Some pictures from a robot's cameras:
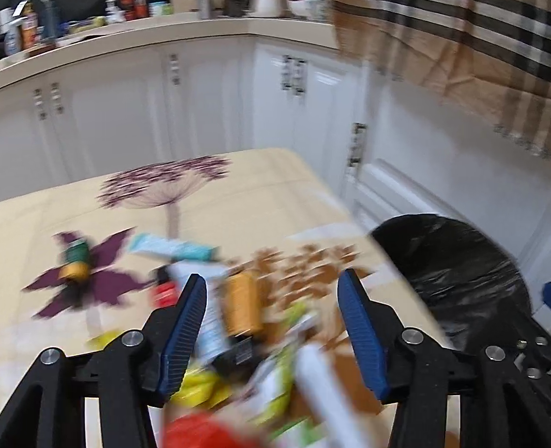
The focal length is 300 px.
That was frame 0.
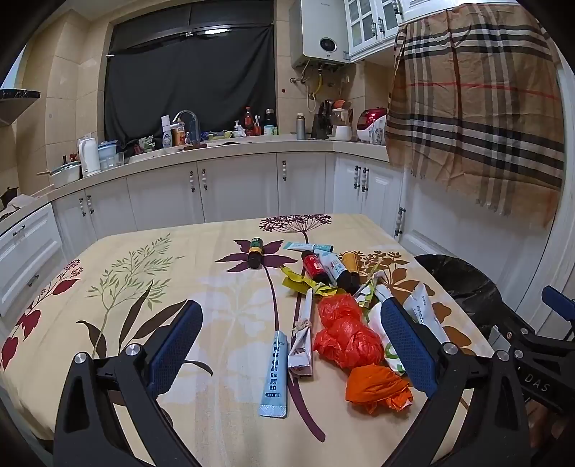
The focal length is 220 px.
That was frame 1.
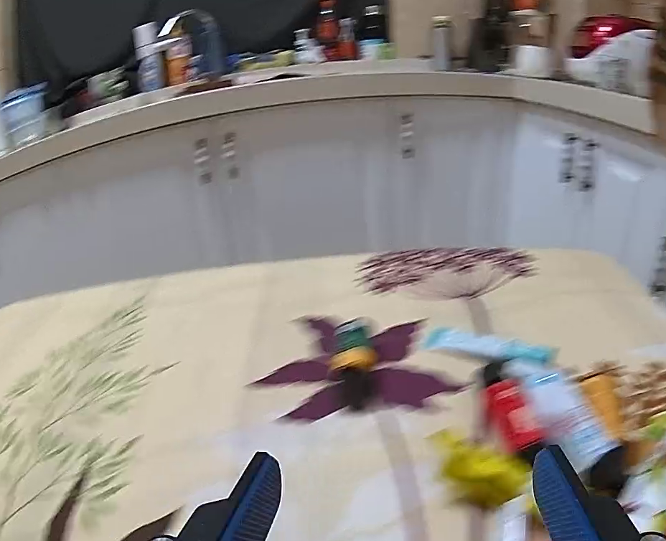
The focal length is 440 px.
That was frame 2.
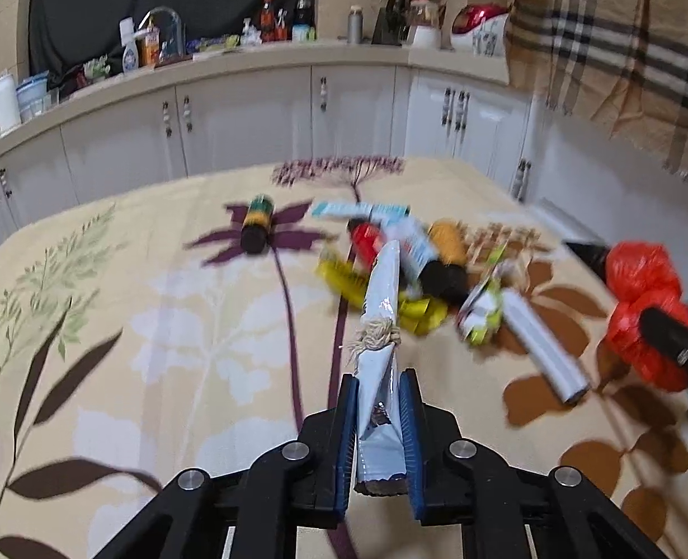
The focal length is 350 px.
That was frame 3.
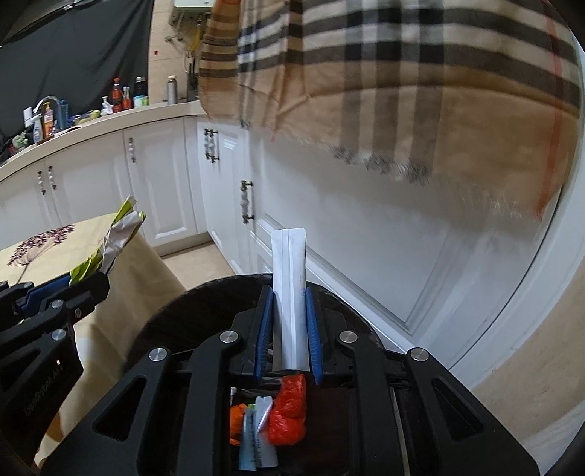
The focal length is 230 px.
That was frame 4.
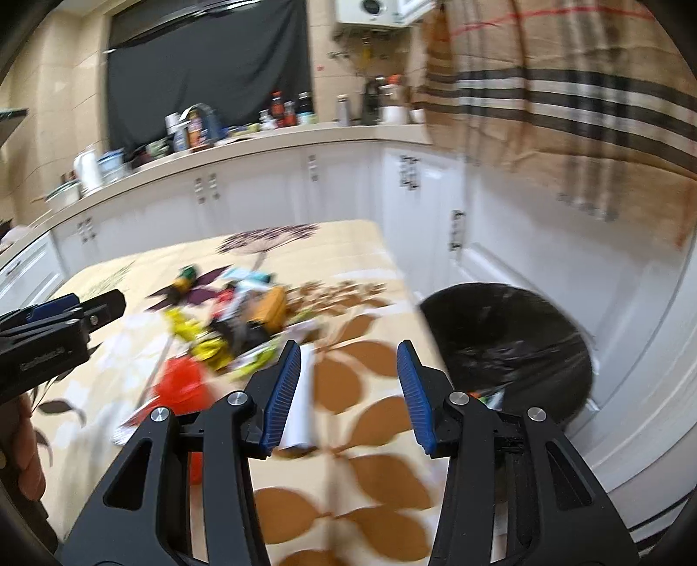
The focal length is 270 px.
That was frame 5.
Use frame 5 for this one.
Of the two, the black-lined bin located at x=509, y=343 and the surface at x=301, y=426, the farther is the black-lined bin located at x=509, y=343.
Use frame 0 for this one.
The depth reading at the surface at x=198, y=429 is 11.8 cm.
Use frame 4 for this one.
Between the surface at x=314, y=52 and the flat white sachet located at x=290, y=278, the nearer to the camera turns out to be the flat white sachet located at x=290, y=278.
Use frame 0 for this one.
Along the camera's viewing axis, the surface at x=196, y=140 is 113.1 cm out.
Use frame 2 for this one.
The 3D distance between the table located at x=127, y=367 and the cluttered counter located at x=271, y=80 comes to 89.9 cm.
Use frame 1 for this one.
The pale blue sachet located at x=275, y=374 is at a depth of 16.9 cm.
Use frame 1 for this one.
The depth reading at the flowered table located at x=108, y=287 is 27.7 cm.
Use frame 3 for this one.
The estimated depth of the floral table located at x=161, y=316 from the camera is 21.1 cm.
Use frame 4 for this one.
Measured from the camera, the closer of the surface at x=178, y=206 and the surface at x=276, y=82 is the surface at x=276, y=82.
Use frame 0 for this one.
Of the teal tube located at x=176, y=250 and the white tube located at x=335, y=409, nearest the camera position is the white tube.
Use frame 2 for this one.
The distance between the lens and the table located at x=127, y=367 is 31.4 cm.
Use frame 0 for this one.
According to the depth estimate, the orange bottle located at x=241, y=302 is 19.8 cm from the camera.
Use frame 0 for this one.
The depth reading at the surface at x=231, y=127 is 116.6 cm.
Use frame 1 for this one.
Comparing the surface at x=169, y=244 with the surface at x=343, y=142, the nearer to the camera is the surface at x=169, y=244.
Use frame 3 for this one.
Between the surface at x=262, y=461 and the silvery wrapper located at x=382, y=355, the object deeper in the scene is the silvery wrapper located at x=382, y=355.
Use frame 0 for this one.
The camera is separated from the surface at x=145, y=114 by 95.4 cm.
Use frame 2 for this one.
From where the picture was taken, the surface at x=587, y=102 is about 74.8 cm away.
